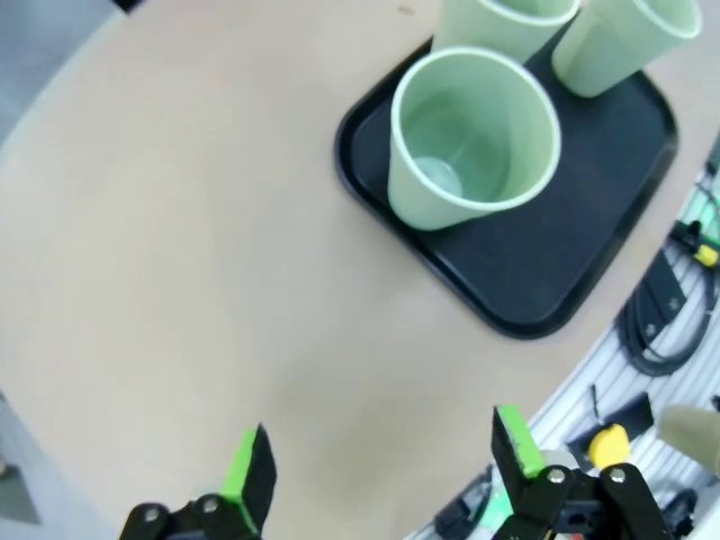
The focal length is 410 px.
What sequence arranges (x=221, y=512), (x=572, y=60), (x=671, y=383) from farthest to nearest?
1. (x=671, y=383)
2. (x=572, y=60)
3. (x=221, y=512)

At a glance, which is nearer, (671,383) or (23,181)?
(23,181)

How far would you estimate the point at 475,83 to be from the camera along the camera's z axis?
0.208 m

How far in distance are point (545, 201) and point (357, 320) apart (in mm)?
199

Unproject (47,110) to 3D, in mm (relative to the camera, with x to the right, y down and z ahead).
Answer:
(-353, -187, 338)

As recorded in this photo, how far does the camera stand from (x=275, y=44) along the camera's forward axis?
34.3cm

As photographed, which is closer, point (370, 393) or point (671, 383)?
point (370, 393)

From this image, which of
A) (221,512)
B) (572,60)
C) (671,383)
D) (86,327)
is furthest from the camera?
(671,383)

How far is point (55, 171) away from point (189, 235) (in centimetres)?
18.6

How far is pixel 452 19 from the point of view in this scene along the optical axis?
225mm

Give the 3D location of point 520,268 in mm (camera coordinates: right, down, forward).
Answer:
(140, -7, 340)

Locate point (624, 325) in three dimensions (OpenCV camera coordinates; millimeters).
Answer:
(362, 67, 477)

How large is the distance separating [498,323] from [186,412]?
0.289 m

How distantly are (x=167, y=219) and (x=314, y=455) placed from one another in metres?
0.247

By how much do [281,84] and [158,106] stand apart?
0.125m

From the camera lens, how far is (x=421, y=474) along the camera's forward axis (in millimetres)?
338

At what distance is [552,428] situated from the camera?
19.09 inches

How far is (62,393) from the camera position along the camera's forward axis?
1.094 feet

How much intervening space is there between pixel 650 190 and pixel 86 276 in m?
0.567

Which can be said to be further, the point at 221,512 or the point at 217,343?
the point at 217,343

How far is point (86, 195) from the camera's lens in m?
0.337

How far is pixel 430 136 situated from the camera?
0.959 feet

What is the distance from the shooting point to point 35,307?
334mm
